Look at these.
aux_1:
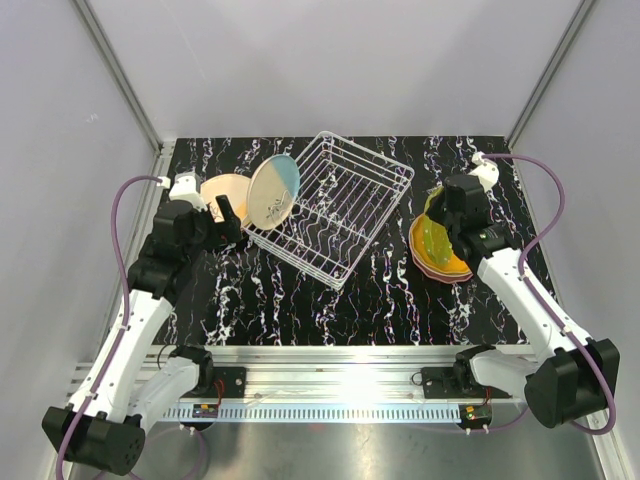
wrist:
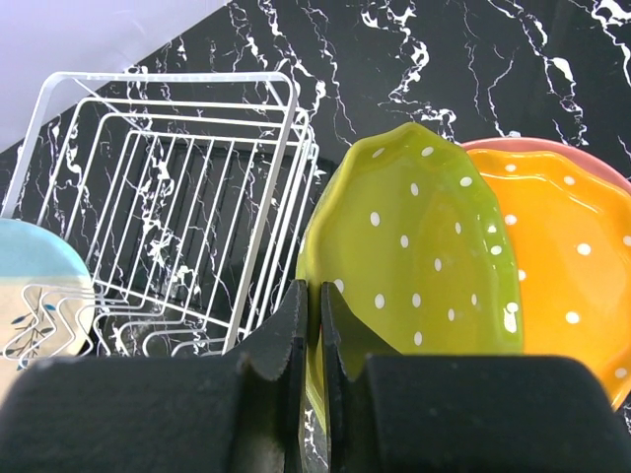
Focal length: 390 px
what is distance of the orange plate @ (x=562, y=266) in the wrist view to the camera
Roughly 25.2cm.

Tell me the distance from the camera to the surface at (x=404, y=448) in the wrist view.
I'd estimate 3.3cm.

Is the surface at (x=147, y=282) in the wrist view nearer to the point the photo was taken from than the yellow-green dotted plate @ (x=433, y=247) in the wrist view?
No

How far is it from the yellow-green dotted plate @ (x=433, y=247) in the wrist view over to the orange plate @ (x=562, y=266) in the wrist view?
That's roughly 12.1cm.

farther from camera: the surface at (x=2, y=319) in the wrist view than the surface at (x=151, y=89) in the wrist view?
No

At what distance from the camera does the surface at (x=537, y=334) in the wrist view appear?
That's 24.4cm.

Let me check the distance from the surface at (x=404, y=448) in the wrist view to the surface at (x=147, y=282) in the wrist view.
47.4cm

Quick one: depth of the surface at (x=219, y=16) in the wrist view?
Around 49.1cm.

